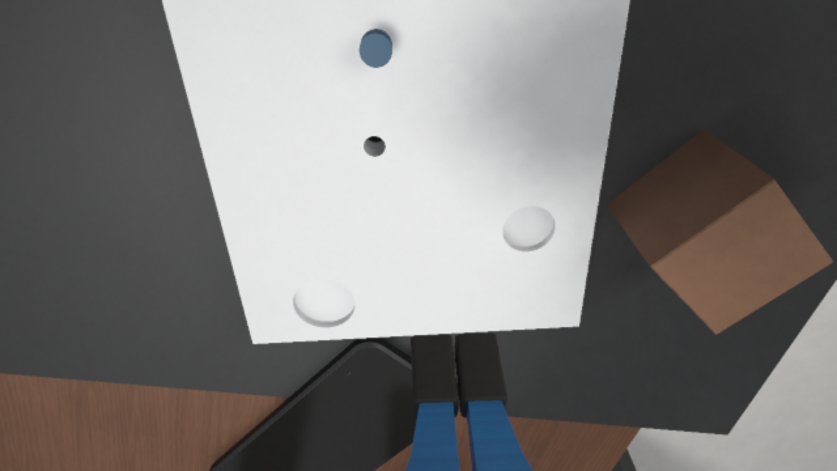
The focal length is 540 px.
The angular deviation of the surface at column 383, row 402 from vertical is 90 deg.
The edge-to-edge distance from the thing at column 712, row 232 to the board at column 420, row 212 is 0.9 centimetres.
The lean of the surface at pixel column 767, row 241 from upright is 90 deg.
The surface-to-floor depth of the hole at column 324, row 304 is 0.4 centimetres.
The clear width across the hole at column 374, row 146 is 0.8 centimetres.
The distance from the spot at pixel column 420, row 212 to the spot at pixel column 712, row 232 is 10.7 centimetres.
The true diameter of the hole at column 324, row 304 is 2.8 centimetres.
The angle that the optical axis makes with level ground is 58 deg.
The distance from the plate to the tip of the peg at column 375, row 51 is 0.8 centimetres.
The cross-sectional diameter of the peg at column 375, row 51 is 1.1 centimetres.
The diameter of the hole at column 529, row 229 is 2.2 centimetres.
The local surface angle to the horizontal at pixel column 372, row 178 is 0 deg.
